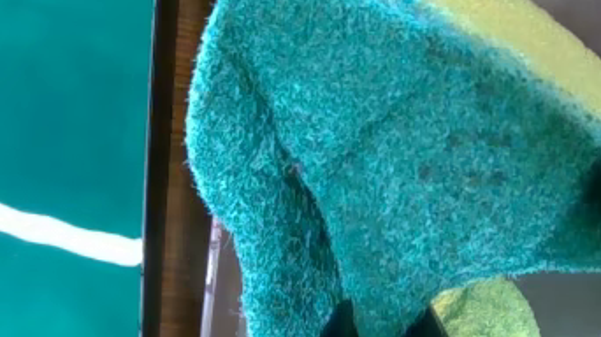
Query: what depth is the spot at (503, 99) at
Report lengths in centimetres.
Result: 6.8 centimetres
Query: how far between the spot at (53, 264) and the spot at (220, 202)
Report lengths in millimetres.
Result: 193 millimetres
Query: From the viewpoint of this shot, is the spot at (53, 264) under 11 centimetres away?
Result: Nope
